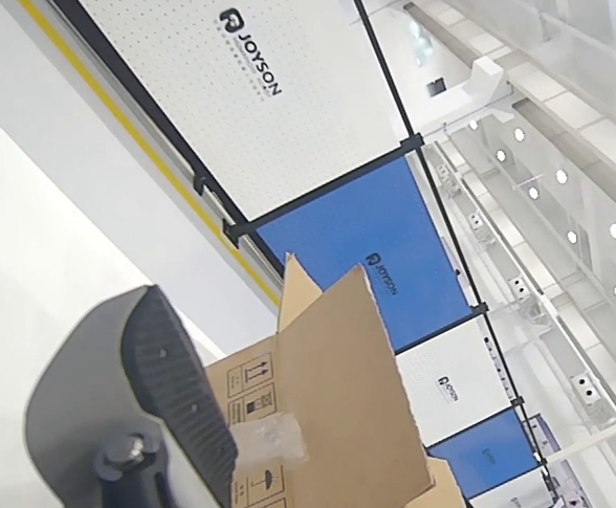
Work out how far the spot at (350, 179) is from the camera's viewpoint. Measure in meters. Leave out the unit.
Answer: 2.81
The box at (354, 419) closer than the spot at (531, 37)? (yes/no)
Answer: yes
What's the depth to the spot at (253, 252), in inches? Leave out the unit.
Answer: 123
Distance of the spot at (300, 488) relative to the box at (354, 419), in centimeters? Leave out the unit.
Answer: 6
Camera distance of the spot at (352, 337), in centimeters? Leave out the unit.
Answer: 43
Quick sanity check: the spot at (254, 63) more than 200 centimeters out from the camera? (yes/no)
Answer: yes
